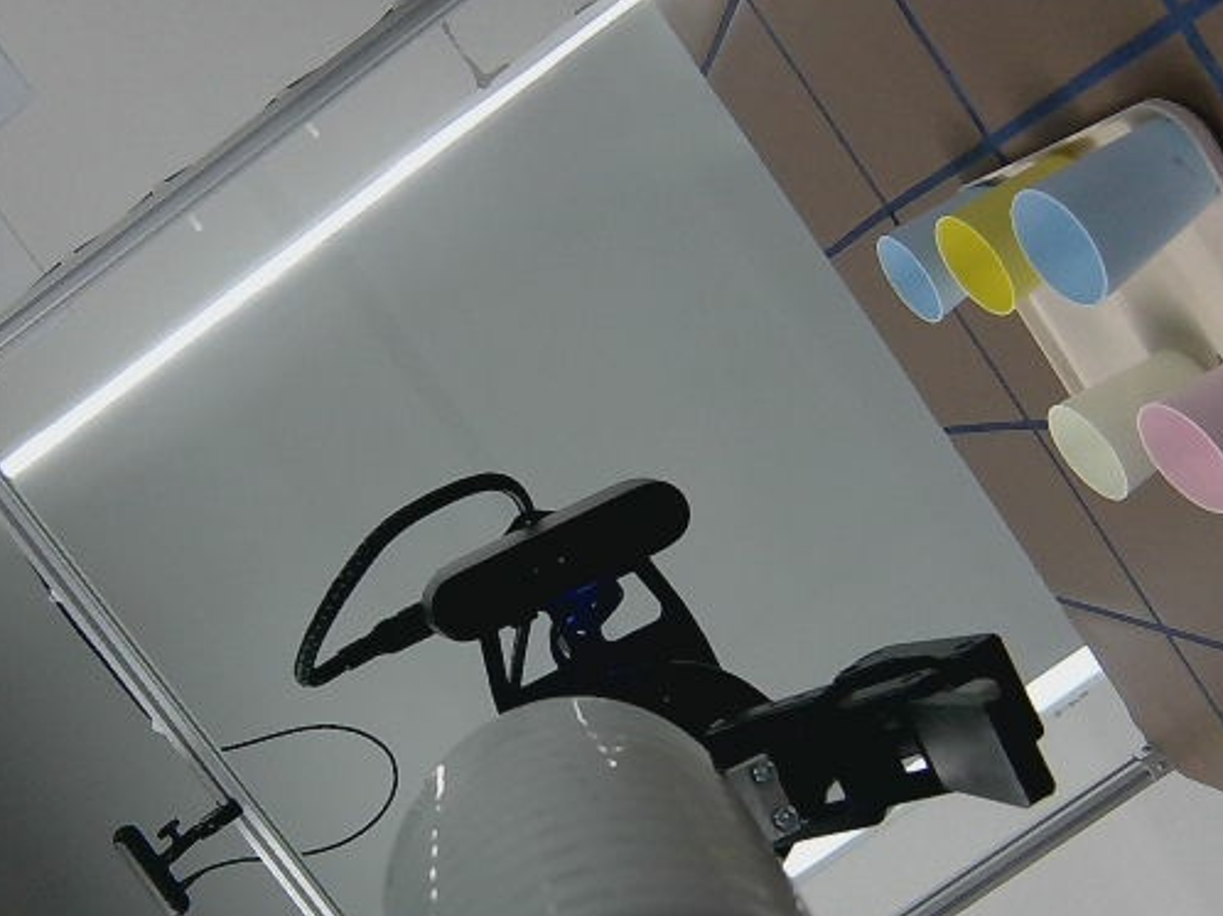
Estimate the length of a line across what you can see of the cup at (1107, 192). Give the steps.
True size ≈ 6.4 cm
Edges: (1087, 156), (1146, 261)
Size in the image = √((1146 - 1087)² + (261 - 156)²) = 120 px
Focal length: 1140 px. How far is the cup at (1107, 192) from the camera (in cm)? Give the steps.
Depth = focal length × true size / size in the image = 1140 × 6.4 / 120 = 60.8 cm
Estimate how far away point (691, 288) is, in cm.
240.3
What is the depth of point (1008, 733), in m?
0.241
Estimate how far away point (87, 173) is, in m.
2.374
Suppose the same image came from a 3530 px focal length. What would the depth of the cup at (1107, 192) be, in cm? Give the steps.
Depth = focal length × true size / size in the image = 3530 × 6.4 / 120 = 188.3 cm
